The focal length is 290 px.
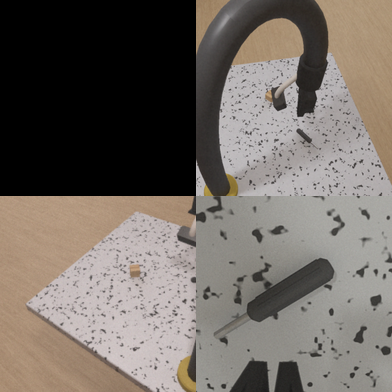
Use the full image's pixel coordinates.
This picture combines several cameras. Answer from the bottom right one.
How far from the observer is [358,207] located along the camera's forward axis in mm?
173

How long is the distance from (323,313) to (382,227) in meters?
0.068

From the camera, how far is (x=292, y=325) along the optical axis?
0.681 feet

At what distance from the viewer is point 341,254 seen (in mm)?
185

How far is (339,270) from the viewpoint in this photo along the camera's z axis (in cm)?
18.9

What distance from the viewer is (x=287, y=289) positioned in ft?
0.592

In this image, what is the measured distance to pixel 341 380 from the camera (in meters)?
0.223

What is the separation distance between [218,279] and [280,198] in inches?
2.64

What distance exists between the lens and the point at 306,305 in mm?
201

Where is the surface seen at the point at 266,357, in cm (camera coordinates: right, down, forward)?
(-2.0, 4.7, 22.0)

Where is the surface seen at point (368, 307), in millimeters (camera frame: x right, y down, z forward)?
(51, 9, 198)

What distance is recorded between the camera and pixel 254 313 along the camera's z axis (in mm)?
189

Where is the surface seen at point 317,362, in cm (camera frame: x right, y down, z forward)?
(1.7, 5.1, 21.8)

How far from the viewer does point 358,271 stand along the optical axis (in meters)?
0.188
